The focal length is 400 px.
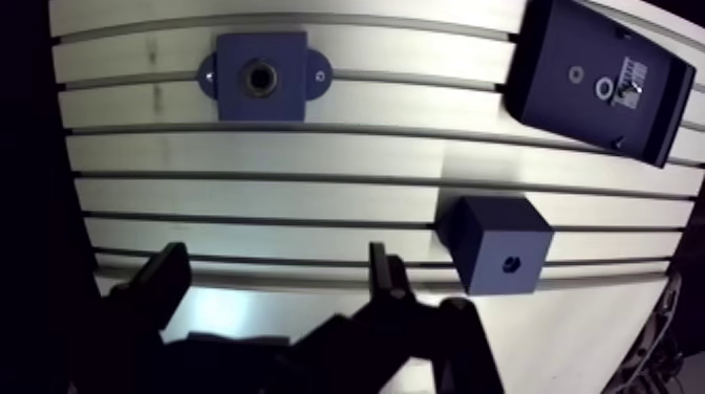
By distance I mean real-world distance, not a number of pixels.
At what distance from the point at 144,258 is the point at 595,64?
0.532 meters

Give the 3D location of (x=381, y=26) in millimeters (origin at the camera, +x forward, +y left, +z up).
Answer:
(318, -28, 155)

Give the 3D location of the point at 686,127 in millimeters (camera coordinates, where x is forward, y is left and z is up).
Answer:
(361, -421, 101)

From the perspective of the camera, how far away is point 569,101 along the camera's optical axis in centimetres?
34.2

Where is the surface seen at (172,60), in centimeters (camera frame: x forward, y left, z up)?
(32.3, 16.0, 13.4)

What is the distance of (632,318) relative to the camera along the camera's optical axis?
48.6cm

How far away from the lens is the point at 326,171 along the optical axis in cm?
37.9

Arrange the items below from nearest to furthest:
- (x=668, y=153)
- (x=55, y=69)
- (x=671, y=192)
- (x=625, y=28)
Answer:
(x=625, y=28)
(x=55, y=69)
(x=668, y=153)
(x=671, y=192)

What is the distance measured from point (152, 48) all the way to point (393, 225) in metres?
0.297

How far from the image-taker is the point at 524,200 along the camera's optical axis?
39.1 centimetres

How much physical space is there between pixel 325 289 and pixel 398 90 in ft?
0.734

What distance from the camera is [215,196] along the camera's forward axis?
38.9 cm

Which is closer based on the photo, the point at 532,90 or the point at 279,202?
the point at 532,90

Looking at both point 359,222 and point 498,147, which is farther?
point 359,222

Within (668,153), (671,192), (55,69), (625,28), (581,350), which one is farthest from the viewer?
(581,350)

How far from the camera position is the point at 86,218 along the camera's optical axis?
39.7 centimetres

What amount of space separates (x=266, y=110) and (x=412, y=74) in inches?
5.26

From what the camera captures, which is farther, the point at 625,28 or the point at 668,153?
the point at 668,153

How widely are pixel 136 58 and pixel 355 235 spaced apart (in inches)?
11.04

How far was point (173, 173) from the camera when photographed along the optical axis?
38.2 centimetres

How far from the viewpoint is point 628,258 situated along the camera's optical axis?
45.5cm

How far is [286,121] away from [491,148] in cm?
19.6

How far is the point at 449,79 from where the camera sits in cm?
34.8
